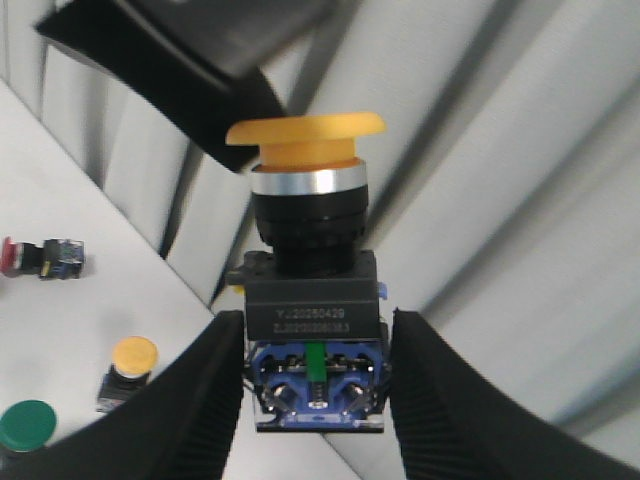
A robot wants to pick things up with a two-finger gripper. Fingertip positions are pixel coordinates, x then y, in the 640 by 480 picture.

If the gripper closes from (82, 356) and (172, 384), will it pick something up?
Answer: Yes

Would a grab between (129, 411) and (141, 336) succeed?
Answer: Yes

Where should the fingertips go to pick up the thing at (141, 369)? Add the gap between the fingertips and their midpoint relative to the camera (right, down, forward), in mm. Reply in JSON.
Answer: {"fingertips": [[96, 360], [159, 381]], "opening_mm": 58, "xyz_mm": [-172, 131, 454]}

